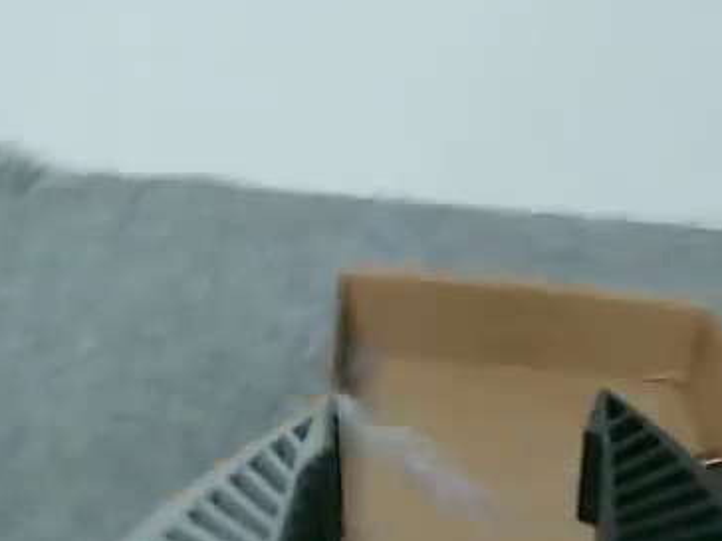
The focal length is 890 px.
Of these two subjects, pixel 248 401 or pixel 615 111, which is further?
pixel 615 111

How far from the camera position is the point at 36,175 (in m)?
0.469

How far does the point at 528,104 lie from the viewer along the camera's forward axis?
0.449 metres

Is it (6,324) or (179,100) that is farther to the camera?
(179,100)

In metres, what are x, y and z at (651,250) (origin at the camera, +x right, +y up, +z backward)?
(0.152, 0.010, -0.457)

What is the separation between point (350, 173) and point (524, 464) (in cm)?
20.7

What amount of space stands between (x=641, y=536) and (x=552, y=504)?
0.223 metres

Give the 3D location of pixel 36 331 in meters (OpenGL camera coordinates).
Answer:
(-0.127, -0.024, -0.367)

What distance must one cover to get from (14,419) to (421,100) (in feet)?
0.785

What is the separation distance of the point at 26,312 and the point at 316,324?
116 millimetres

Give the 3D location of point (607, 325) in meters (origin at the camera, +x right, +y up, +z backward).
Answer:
(0.098, -0.022, -0.350)

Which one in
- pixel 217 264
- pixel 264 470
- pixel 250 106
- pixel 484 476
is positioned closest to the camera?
pixel 264 470

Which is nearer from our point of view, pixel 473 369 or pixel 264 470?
pixel 264 470

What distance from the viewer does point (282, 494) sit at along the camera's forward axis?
103mm

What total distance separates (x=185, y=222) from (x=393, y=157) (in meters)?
0.111

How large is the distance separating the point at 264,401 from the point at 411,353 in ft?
0.201

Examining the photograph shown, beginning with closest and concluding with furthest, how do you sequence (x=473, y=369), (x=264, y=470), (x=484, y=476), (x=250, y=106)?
(x=264, y=470), (x=484, y=476), (x=473, y=369), (x=250, y=106)

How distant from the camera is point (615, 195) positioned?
18.79 inches

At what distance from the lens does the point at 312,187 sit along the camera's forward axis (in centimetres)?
48.0

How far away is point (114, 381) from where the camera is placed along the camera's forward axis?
345 mm

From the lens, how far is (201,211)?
0.454m

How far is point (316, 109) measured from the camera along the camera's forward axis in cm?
45.4

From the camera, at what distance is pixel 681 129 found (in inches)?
17.90
